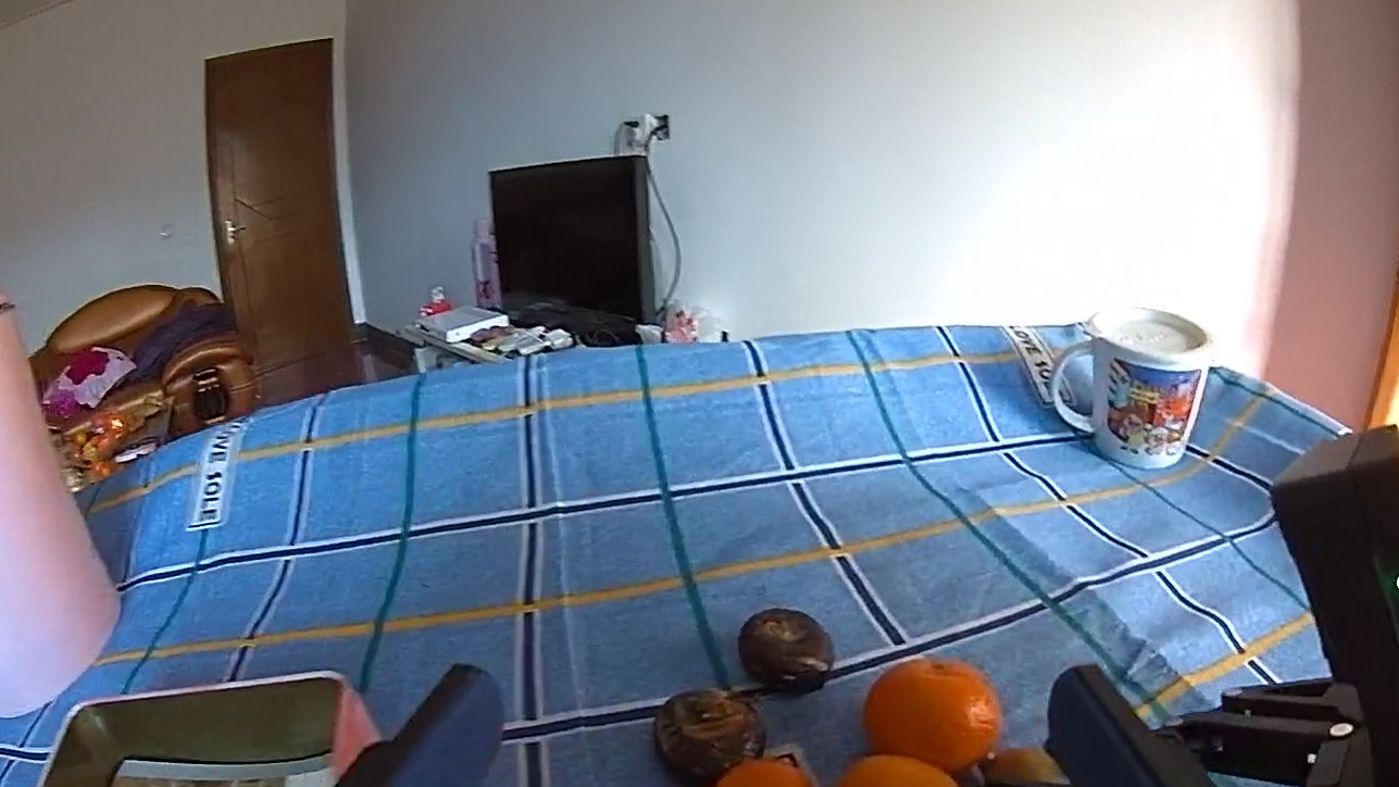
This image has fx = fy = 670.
1. Starting at the printed mug in the picture, which horizontal direction leads toward the dark fruit located at (782, 648), right or left?
left
2. In pixel coordinates where y counts downward from the top row, which of the printed mug or the dark fruit located at (782, 648) has the smaller y value?
the printed mug
3. Calling sorted(objects, key=lambda o: o.y) on pixel coordinates with y pointing down, which is first, the printed mug or the dark fruit located at (782, 648)?
the printed mug
4. From the camera's view, which of left or right makes the statement 'the printed mug lies to the ___ of the dark fruit located at (782, 648)' untrue?
left
5. Were both items moved onto the same ray from the camera without changing their distances, which would be the occluded one, the printed mug or the dark fruit located at (782, 648)?
the printed mug
